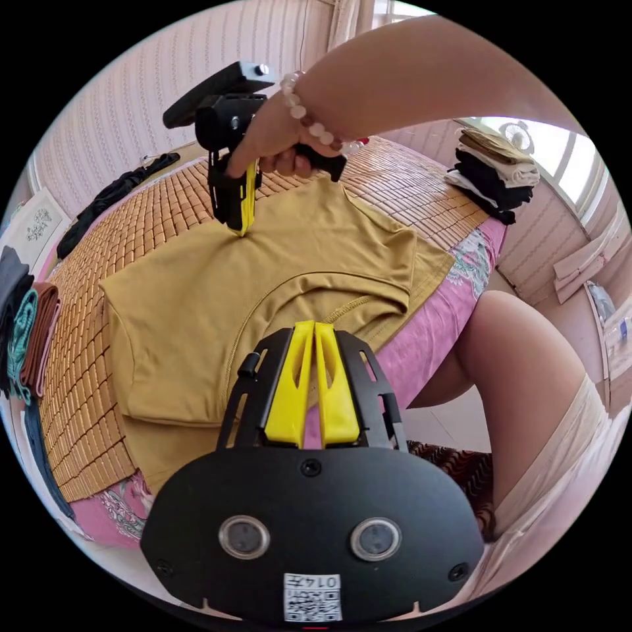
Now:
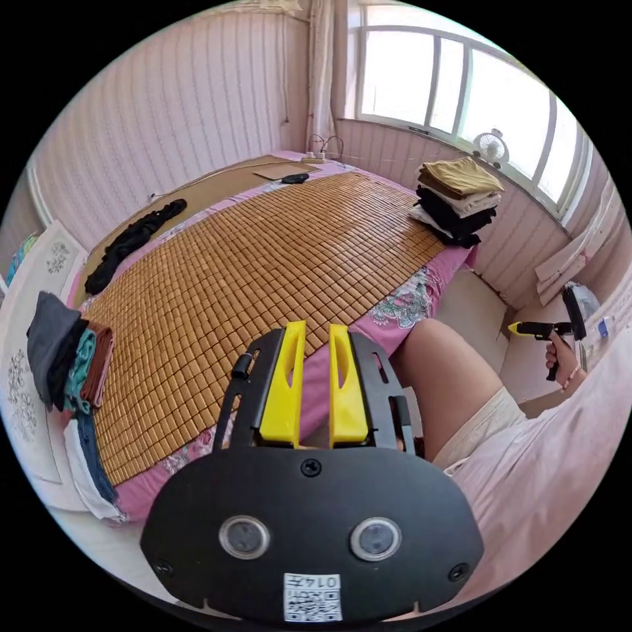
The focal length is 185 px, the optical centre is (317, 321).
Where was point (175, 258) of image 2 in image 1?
[151, 200]
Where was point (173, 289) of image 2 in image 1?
[136, 230]
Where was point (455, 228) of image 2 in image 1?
[501, 197]
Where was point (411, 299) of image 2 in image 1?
[477, 259]
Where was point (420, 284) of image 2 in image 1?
[481, 245]
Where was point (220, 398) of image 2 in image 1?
[167, 407]
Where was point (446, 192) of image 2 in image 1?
[492, 156]
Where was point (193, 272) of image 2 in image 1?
[167, 209]
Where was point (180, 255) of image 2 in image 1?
[157, 197]
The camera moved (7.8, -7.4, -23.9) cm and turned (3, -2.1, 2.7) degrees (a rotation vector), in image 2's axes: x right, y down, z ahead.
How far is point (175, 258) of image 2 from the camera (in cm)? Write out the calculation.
In image 1: (151, 200)
Lens distortion: too large to triangulate
Depth by eye: about 66.6 cm
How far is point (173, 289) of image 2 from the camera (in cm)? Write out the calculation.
In image 1: (136, 230)
Lens distortion: too large to triangulate
Depth by eye: about 57.0 cm
